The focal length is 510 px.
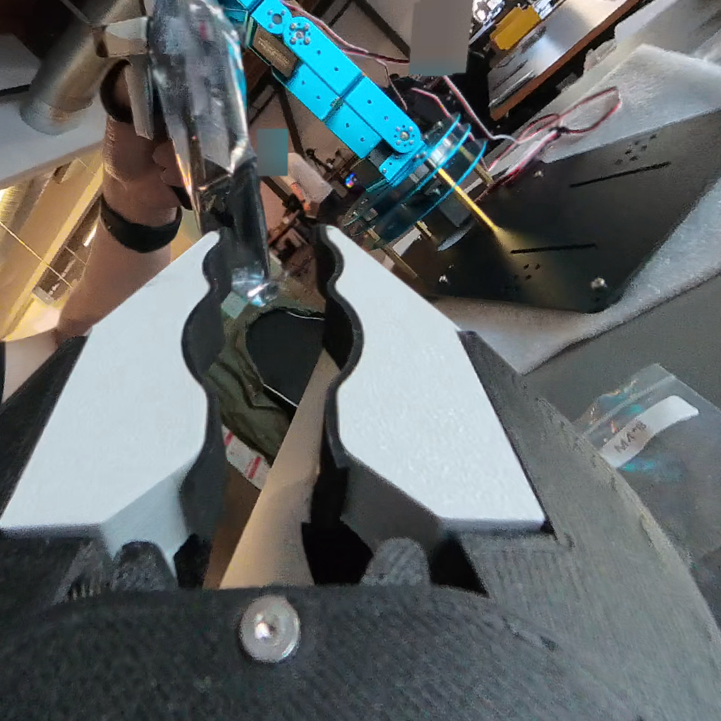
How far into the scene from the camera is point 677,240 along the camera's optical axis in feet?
0.74

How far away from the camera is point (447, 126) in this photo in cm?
35.3

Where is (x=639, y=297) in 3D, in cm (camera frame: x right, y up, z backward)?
(10.7, 2.8, -22.0)

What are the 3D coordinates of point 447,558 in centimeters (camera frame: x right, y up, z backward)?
(1.0, -2.3, -7.1)

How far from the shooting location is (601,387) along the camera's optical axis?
0.21m

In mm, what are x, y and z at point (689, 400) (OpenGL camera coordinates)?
(96, -9, -175)

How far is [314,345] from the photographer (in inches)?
75.74

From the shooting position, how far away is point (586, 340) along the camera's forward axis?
23.1cm

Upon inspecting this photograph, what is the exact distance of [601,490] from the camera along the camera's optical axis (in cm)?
7.7

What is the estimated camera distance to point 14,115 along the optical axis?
2771 mm

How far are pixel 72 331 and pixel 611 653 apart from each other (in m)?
0.46

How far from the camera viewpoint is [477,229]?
1.252ft

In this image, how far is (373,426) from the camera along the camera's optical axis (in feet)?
0.26
